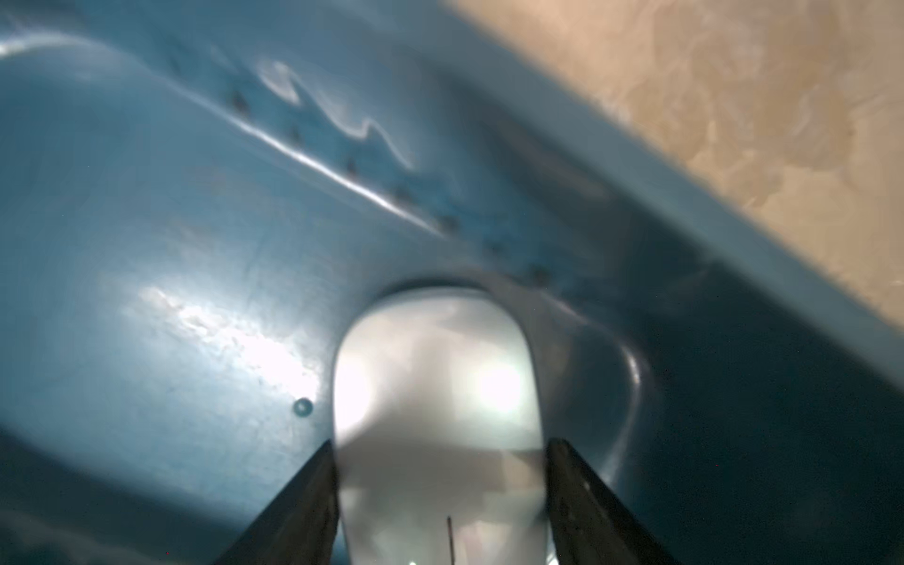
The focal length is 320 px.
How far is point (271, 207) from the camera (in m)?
0.090
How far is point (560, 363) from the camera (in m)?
0.108
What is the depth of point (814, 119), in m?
0.105
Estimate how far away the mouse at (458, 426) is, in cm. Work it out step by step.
True span ~ 5.6 cm
Opposite edges: (334, 429), (542, 425)
Apparent span = sqrt((542 - 334)**2 + (429 - 425)**2) = 208 px
Distance from the camera = focal length * true span / apparent span = 320 * 5.6 / 208 = 8.6 cm
